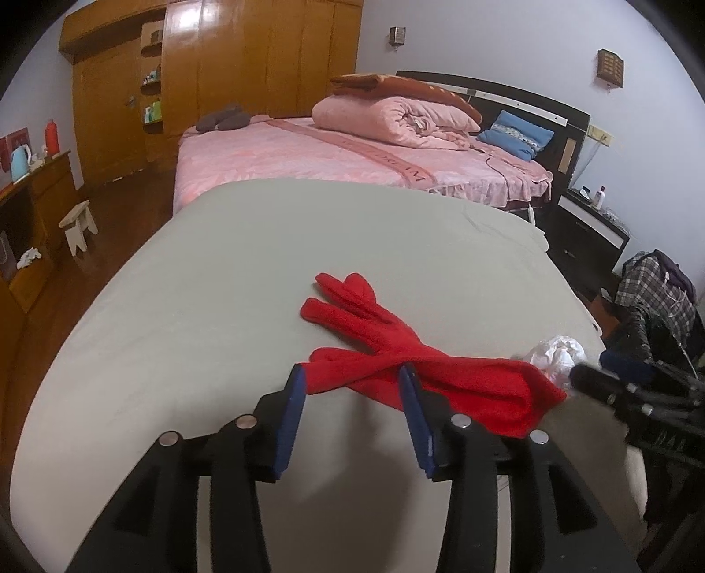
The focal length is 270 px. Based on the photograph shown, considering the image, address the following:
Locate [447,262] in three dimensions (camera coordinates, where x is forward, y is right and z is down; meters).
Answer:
(0.273, 0.101, -0.040)

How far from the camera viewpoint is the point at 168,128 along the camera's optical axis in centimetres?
187.8

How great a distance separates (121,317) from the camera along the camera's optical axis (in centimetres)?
17.3

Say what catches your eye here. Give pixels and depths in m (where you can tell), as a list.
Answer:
- pink bed (352, 158): 0.761 m
- beige-covered table (219, 287): 0.213 m
- wooden cabinet (26, 220)

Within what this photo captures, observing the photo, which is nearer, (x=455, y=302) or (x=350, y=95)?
(x=455, y=302)

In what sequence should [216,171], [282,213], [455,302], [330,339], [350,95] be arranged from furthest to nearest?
1. [350,95]
2. [216,171]
3. [282,213]
4. [455,302]
5. [330,339]

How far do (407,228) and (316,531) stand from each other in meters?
0.308

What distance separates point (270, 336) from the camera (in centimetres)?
18.3

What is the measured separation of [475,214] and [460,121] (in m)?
1.066

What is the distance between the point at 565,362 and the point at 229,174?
734mm

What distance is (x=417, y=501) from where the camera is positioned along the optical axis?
111mm

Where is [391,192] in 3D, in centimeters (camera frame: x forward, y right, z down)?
(38.4, 5.9, -16.4)

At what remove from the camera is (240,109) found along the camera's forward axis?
1344mm

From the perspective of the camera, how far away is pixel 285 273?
23.3 centimetres

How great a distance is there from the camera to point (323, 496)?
11.1cm

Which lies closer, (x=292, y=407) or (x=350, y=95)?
(x=292, y=407)

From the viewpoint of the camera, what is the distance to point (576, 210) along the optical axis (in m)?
1.026

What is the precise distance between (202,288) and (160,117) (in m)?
3.081
